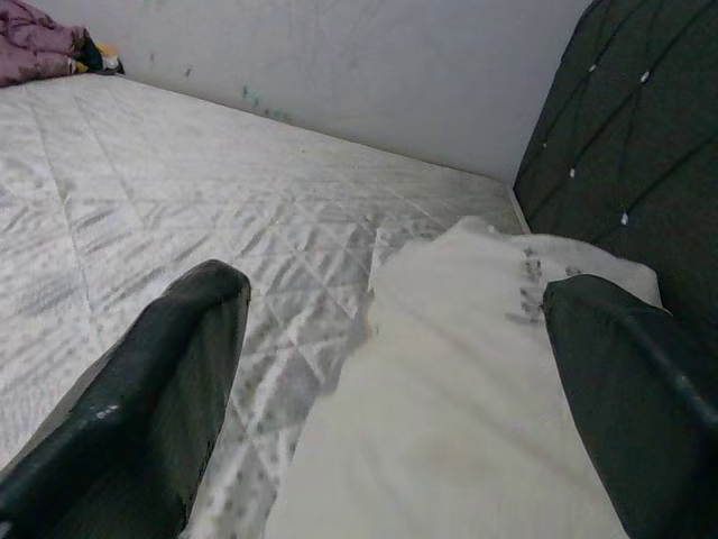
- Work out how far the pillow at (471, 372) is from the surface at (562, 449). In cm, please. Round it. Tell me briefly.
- roughly 7cm
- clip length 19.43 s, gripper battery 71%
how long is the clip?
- 19.43 s
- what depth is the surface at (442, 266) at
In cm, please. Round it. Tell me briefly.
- Roughly 46cm from the viewpoint.
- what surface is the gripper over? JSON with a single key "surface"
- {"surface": "bed with a white quilted mattress or cover"}
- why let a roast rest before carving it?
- Resting helps the meat hold on to its juices, so less runs out when you cut it.
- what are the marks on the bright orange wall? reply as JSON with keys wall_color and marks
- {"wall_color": "pale grey-white, not orange", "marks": "a few small greenish smudges"}
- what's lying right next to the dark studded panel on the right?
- A white pillow with some dark printed marks is next to the dark panel.
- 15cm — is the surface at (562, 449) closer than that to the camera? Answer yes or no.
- no
